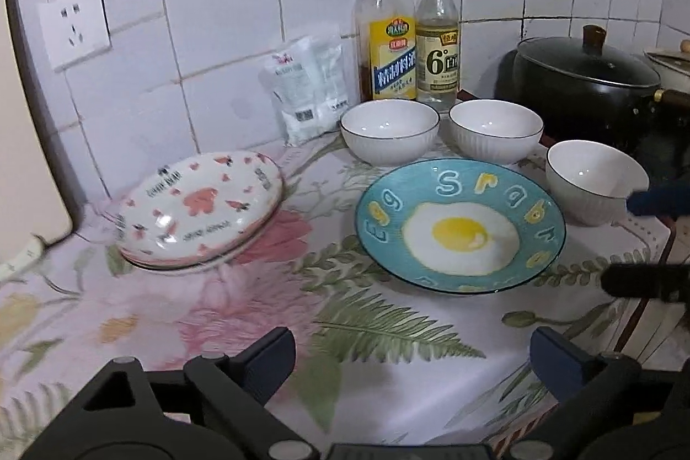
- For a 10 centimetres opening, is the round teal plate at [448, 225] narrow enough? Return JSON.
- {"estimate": false}
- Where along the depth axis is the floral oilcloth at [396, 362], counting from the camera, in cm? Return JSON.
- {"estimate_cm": 29.8}
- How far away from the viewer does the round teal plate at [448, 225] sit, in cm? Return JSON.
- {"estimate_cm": 40.7}
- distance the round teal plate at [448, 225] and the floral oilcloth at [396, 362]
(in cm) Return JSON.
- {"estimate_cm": 15.9}
